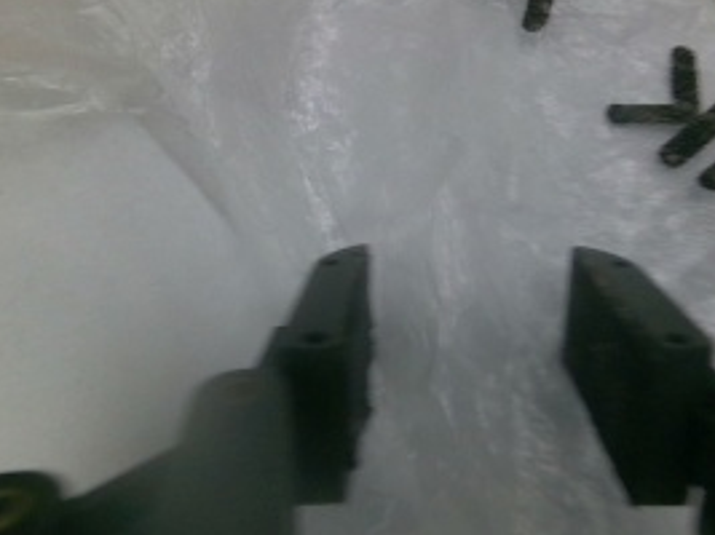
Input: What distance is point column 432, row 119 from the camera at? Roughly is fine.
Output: Close to 13 centimeters.
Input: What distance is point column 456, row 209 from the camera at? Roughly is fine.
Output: Close to 12 centimeters.
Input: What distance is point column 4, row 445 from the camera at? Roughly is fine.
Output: Close to 11 centimeters.
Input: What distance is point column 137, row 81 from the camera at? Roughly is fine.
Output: Close to 15 centimeters.
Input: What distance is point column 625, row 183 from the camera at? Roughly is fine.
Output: Close to 12 centimeters.
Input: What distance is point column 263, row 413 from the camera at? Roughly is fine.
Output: Close to 7 centimeters.
